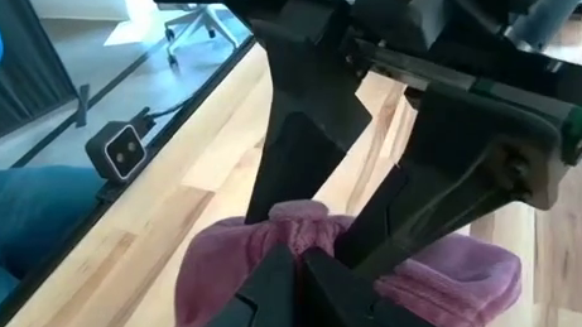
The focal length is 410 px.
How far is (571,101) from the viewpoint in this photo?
0.352 ft

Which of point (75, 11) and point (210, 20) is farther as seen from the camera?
point (75, 11)

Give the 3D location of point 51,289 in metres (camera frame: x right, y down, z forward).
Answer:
(-0.199, 0.105, 0.321)

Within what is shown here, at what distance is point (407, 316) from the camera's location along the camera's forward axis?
0.222ft

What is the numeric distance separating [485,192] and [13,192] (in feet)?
2.376

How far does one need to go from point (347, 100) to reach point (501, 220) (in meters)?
0.236

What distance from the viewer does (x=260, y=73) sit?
54.6 centimetres

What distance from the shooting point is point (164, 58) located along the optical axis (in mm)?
2478

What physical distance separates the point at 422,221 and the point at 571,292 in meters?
0.230

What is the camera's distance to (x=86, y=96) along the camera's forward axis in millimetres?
2236

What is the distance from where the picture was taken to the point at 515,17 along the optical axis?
0.115 meters

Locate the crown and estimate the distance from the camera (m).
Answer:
[285,229], 0.118 m

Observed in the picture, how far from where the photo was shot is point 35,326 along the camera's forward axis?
0.976 feet

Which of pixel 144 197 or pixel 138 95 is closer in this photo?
pixel 144 197

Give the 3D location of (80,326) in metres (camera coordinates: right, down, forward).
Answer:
(-0.160, 0.124, 0.294)

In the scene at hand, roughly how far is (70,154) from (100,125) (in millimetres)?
234

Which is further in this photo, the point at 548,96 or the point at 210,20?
the point at 210,20

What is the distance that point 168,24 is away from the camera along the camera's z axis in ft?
8.964
